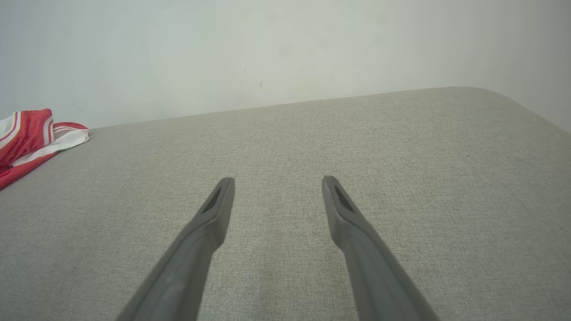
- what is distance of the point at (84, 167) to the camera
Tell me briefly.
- The scene depth at the point at (84, 167) is 33.7 cm.
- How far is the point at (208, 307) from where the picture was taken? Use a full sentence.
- The distance from the camera to the point at (208, 307) is 16.6 cm.
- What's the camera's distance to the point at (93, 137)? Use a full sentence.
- The point at (93, 137) appears at a camera distance of 44.9 cm.
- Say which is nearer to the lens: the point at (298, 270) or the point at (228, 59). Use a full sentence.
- Of the two, the point at (298, 270) and the point at (228, 59), the one nearest the camera is the point at (298, 270).
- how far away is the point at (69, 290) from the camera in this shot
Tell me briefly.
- The point at (69, 290) sits 19.0 cm from the camera.
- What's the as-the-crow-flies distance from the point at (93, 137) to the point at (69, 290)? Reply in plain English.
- Straight-line distance, the point at (93, 137) to the point at (69, 290): 38.4 cm.
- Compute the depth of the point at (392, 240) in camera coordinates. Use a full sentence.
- Relative to the camera, the point at (392, 240) sits at a depth of 18.1 cm.
